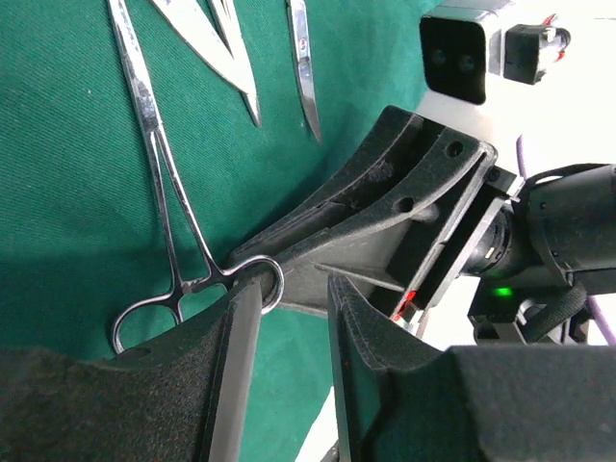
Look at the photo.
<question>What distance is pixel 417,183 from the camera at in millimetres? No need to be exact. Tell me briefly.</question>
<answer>Pixel 417,183 appears at a camera distance of 168 mm.</answer>
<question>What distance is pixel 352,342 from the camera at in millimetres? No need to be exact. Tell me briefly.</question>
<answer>Pixel 352,342 appears at a camera distance of 82 mm.</answer>
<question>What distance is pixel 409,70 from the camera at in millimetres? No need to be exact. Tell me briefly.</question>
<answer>Pixel 409,70 appears at a camera distance of 281 mm.</answer>
